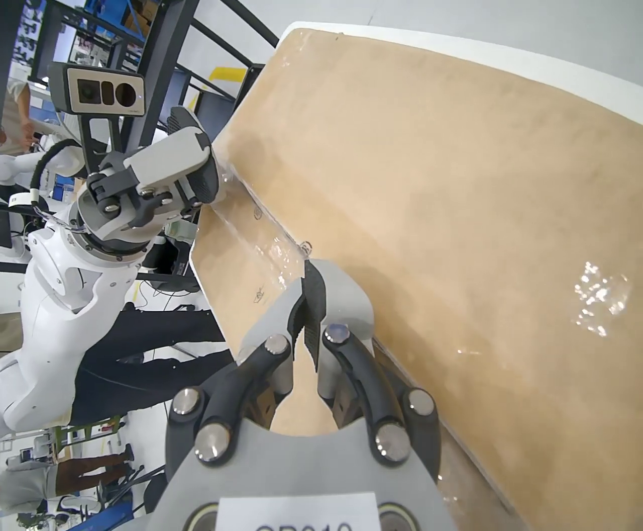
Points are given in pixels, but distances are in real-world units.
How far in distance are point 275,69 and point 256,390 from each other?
228 mm

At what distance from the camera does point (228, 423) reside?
0.062 meters

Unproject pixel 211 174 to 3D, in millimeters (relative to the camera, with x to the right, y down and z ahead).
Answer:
(-63, -58, 148)

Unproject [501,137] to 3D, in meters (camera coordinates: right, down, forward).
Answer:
(0.078, -0.055, 0.093)

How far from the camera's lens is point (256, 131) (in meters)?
0.186

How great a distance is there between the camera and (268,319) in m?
0.099

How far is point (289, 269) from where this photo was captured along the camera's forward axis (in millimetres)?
166

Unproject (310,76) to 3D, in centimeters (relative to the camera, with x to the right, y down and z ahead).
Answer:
(-0.2, -13.4, 16.1)

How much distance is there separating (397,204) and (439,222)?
2.2 centimetres

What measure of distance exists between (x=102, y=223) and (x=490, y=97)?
24.2 centimetres

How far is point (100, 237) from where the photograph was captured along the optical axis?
0.174 m

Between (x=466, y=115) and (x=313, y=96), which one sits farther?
(x=313, y=96)

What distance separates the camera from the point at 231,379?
0.235 ft

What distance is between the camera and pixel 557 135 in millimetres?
82

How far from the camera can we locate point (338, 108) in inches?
5.65

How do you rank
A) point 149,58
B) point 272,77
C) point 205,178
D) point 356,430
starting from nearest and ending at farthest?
point 356,430 < point 205,178 < point 272,77 < point 149,58

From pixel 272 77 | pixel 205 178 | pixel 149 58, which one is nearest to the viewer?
pixel 205 178

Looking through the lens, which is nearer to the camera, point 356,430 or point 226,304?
point 356,430

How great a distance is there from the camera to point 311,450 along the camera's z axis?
0.189 ft

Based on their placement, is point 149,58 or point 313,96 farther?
point 149,58

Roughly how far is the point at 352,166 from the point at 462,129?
55mm

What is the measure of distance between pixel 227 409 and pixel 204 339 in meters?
1.049

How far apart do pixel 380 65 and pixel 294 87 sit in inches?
2.67
